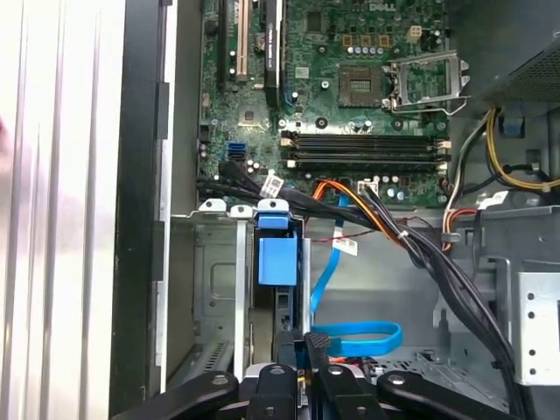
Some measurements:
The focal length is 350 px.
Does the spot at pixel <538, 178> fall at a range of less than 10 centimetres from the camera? No
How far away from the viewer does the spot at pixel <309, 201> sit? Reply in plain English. The spot at pixel <309, 201> appears at a camera distance of 27.0 centimetres.
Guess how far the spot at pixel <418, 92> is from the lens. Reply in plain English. Seen from the camera, the spot at pixel <418, 92> lies at a depth of 34.2 centimetres.
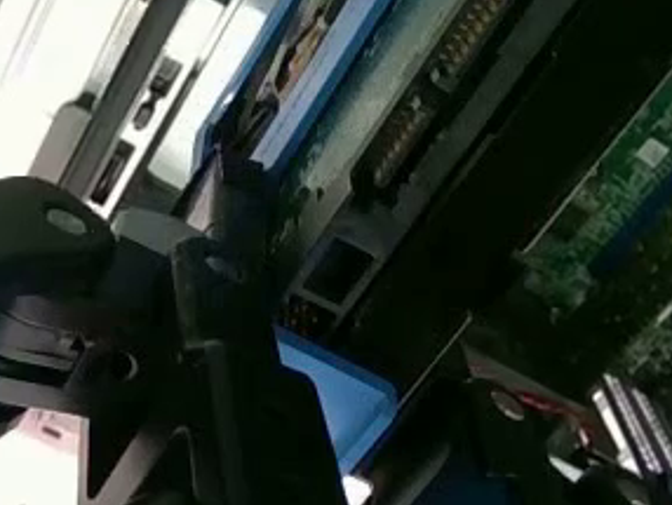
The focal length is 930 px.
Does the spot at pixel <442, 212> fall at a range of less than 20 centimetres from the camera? Yes
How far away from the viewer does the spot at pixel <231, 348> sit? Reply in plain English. The spot at pixel <231, 348> appears at a camera distance of 10.1 centimetres.
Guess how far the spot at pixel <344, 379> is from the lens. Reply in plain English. Seen from the camera, the spot at pixel <344, 379> lies at a depth of 12.7 centimetres.
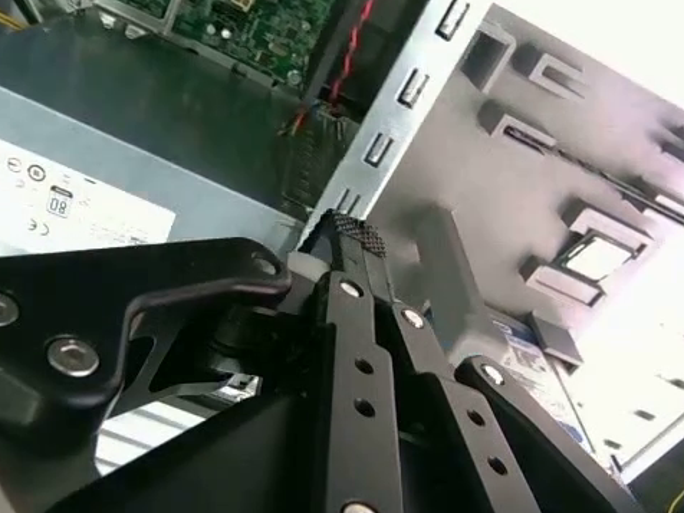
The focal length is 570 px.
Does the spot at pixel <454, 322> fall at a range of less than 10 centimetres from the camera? No
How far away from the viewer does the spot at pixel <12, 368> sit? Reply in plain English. The spot at pixel <12, 368> appears at a camera distance of 6.6 centimetres.
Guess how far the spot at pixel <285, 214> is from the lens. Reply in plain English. Seen from the camera, the spot at pixel <285, 214> lies at a depth of 21.5 centimetres.
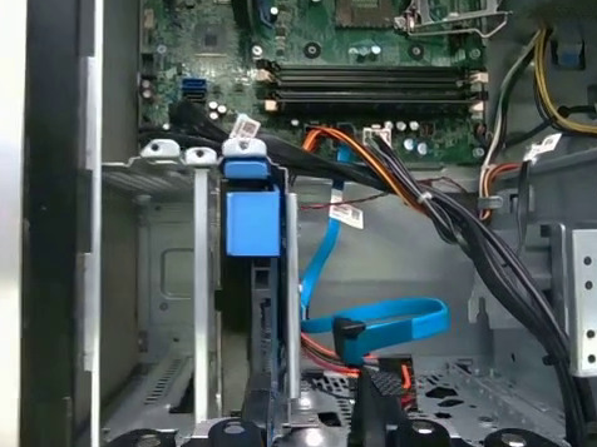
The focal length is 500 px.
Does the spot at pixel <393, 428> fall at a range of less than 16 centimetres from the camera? Yes
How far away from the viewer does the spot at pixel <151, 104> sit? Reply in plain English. The spot at pixel <151, 104> appears at a camera distance of 33.7 centimetres.
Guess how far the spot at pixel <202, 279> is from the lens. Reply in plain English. Seen from the camera, the spot at pixel <202, 279> lies at a depth of 20.4 centimetres.
